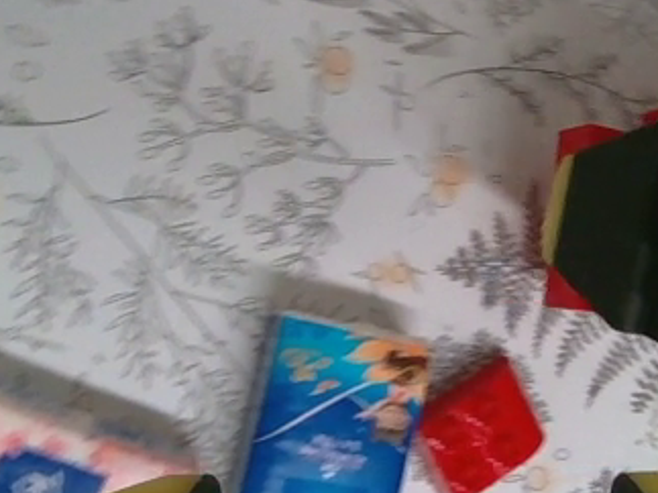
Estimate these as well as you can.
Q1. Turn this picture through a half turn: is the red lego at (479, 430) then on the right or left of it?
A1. Left.

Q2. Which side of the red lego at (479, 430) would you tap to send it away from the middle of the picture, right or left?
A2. Left.

